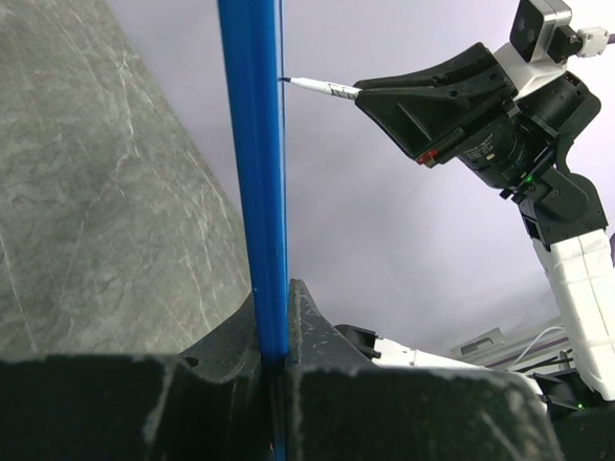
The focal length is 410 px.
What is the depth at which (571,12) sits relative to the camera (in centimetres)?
31.6

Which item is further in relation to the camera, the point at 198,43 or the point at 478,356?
the point at 478,356

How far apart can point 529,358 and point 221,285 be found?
56.7cm

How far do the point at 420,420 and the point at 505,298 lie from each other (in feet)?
2.73

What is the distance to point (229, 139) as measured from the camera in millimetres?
735

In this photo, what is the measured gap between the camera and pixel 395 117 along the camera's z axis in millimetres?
359

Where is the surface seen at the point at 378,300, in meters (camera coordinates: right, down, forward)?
(0.139, 0.136, 0.799)

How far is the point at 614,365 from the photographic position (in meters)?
0.41

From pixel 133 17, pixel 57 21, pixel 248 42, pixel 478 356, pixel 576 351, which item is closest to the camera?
pixel 248 42

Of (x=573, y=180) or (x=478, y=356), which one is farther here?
(x=478, y=356)

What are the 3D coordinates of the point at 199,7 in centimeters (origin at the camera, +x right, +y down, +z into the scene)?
(-18.0, -37.1, 68.4)

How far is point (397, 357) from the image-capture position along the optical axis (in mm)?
488

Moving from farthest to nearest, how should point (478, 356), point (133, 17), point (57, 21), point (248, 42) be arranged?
point (478, 356) > point (133, 17) > point (57, 21) > point (248, 42)

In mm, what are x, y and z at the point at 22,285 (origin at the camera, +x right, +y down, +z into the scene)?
(-220, 42, 310)

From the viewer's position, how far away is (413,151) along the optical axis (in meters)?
0.38

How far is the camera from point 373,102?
1.139ft

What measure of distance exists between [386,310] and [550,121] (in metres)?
0.50

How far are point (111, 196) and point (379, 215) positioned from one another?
0.46 meters

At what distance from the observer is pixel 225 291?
57.2cm

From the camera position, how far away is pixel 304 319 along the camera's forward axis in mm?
102

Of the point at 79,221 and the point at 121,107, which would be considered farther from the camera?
the point at 121,107

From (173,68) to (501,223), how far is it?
63.8cm

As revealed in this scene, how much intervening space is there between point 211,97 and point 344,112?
234 millimetres
